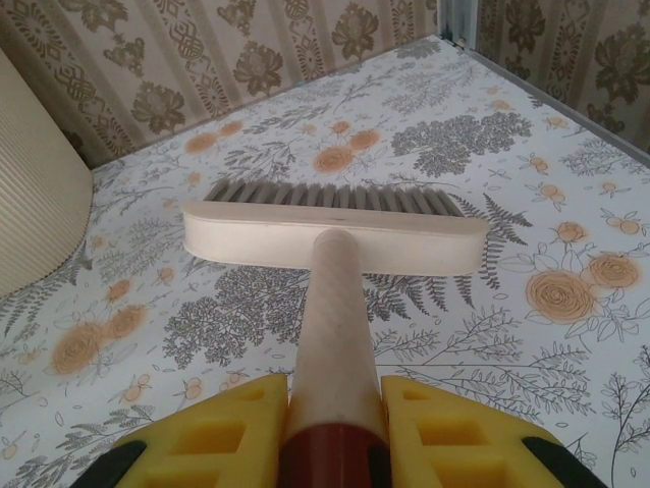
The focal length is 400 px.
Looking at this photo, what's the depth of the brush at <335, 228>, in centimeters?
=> 18.5 cm or so.
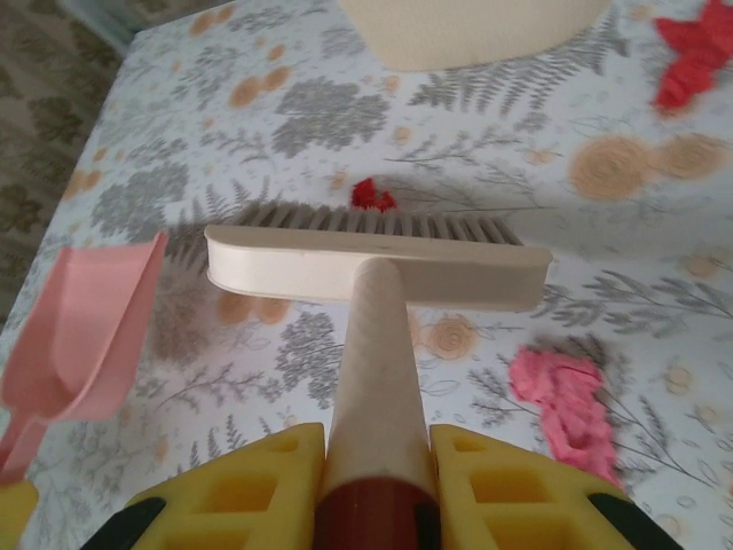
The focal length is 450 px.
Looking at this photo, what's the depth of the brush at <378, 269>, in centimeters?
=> 17.4 cm or so.
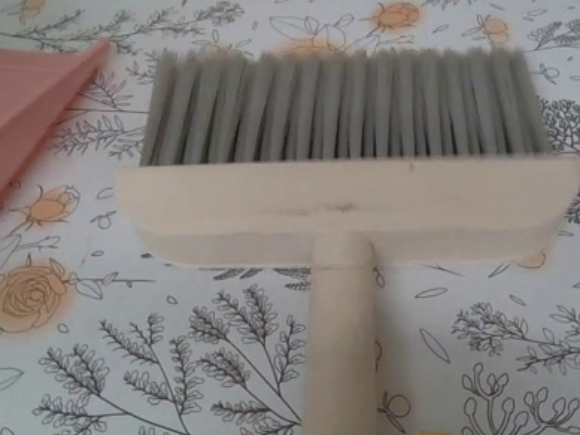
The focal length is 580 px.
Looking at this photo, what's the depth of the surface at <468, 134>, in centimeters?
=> 22.6 cm or so.
